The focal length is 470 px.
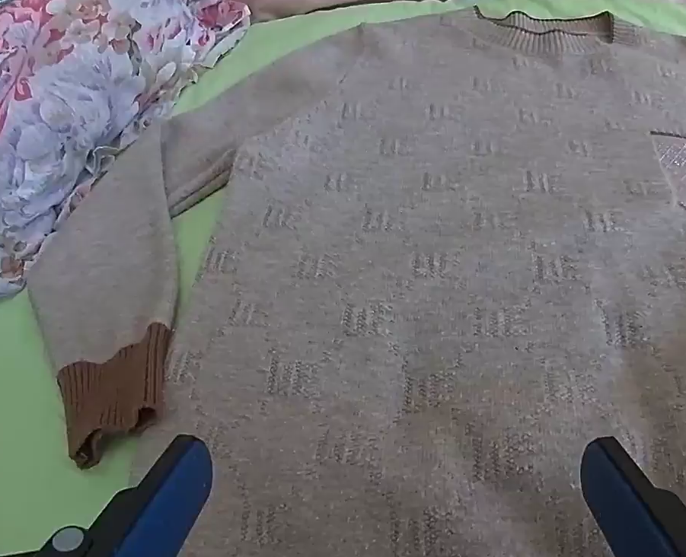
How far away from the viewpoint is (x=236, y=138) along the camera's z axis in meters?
0.386

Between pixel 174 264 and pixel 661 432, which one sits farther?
pixel 174 264

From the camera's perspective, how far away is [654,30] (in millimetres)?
355

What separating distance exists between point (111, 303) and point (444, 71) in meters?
0.316

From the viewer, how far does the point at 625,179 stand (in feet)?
0.855

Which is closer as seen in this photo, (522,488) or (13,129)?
(522,488)

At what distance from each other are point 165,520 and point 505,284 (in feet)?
0.655

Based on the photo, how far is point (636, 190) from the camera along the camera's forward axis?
0.253 m

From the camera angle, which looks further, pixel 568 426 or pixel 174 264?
pixel 174 264

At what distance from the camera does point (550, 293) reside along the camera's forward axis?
225 mm

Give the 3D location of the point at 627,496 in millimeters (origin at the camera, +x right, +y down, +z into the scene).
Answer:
(56, 44, 75)

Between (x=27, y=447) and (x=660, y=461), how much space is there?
0.346 metres

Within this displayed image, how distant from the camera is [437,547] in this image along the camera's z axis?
157 mm

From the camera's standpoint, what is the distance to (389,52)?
1.297 ft

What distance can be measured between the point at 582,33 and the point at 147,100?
45.8 cm

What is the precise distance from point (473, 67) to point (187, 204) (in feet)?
0.846

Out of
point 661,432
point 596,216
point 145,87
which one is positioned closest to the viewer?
point 661,432

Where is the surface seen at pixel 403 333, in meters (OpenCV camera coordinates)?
(0.030, 0.027, 0.233)

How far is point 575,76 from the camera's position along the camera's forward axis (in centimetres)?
33.1

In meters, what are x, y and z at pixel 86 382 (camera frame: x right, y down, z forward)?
(-0.151, 0.057, 0.243)

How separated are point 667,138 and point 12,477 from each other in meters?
0.502

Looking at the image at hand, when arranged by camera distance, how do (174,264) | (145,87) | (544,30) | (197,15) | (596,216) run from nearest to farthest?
(596,216) < (174,264) < (544,30) < (145,87) < (197,15)

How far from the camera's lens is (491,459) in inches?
7.08
